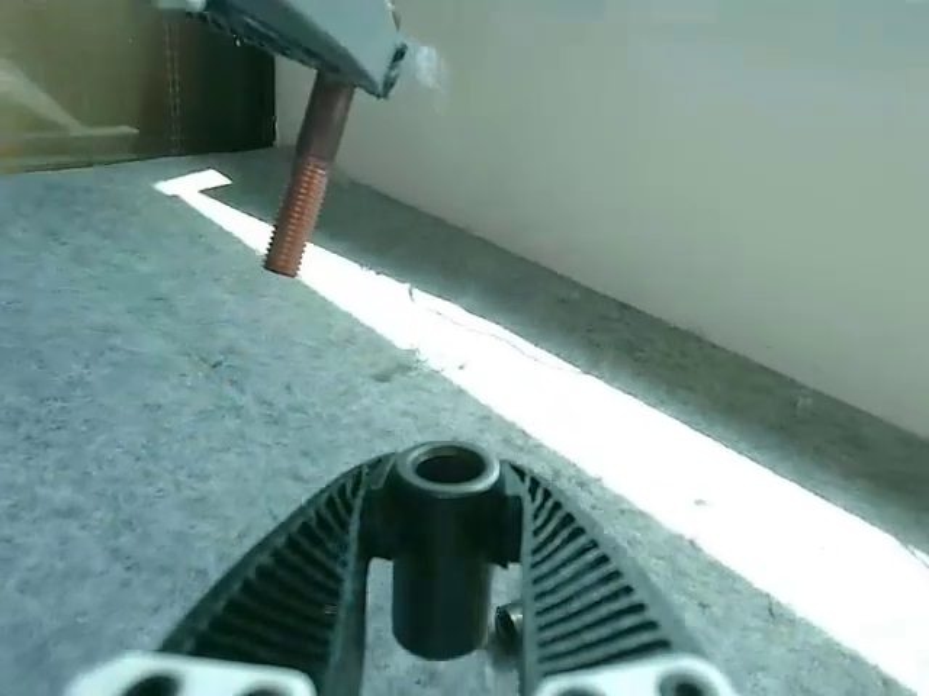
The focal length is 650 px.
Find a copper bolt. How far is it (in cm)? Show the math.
Pixel: (330, 100)
Endpoints: (279, 273), (336, 80)
Size in the image = √((336 − 279)² + (273 − 80)²) = 201 px
Actual size ≈ 4.8 cm
Distance = focal length × actual size / size in the image = 650 × 4.8 / 201 = 15.5 cm
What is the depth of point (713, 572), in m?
0.29
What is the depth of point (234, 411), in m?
0.34
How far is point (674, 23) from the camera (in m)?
0.45
